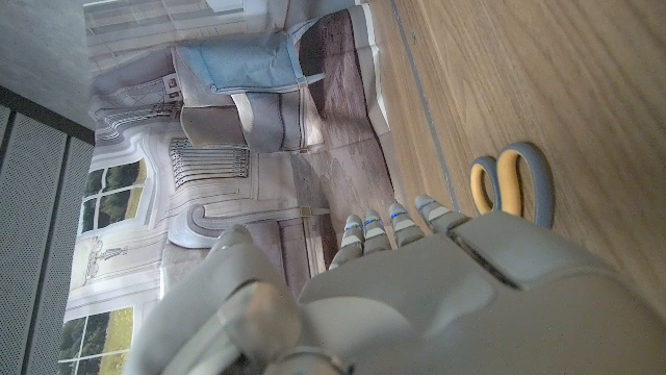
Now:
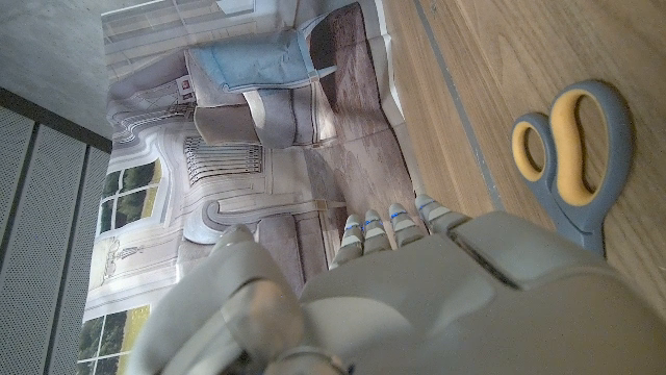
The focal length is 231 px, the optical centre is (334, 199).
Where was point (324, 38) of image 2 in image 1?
[313, 44]
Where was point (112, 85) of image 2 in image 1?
[95, 79]
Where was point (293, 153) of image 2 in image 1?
[280, 158]
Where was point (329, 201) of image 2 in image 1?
[313, 208]
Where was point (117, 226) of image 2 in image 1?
[99, 226]
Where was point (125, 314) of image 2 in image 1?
[108, 315]
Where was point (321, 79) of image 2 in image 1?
[309, 85]
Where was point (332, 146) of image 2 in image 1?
[318, 152]
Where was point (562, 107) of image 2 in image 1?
[505, 162]
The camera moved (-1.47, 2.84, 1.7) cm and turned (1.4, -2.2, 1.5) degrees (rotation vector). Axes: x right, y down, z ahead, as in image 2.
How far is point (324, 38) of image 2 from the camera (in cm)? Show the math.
In image 1: (313, 44)
Lens distortion: small, but non-square pixels can throw off triangulation
Depth ≈ 60.6 cm
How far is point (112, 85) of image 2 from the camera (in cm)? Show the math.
In image 1: (95, 79)
Lens distortion: small, but non-square pixels can throw off triangulation
Depth ≈ 75.0 cm
